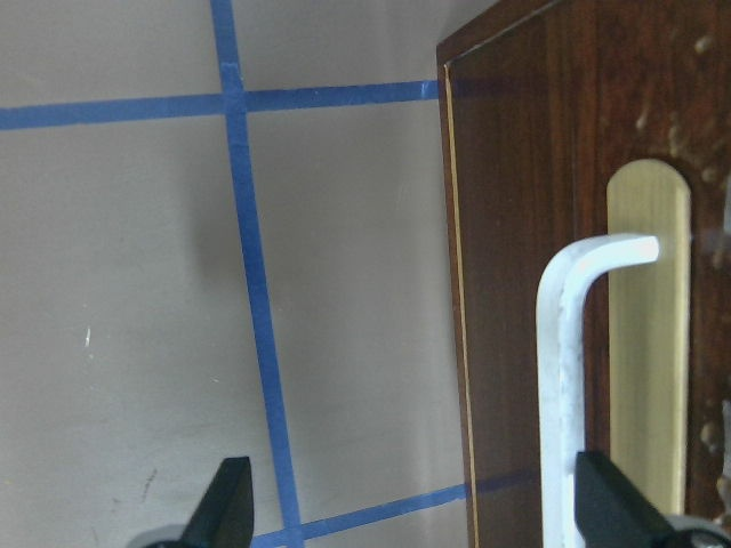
From the camera, how far is point x=113, y=440?
It's 26.9 centimeters away.
At what distance from the camera does point x=348, y=359 appear?
Estimated at 29.5 centimeters.
Give the depth of point x=399, y=34 relative to the camera.
Looks like 27.5 centimeters.
What's farther from the viewpoint: point x=194, y=513 or point x=238, y=325?
The more distant is point x=238, y=325.
Quick one: depth of point x=480, y=111?
Point x=480, y=111 sits about 24.5 centimeters away.
Depth estimate for point x=479, y=79, please.
Approximately 24.2 centimeters.
Point x=194, y=513 from point x=238, y=325, distance?
It comes to 16.5 centimeters.
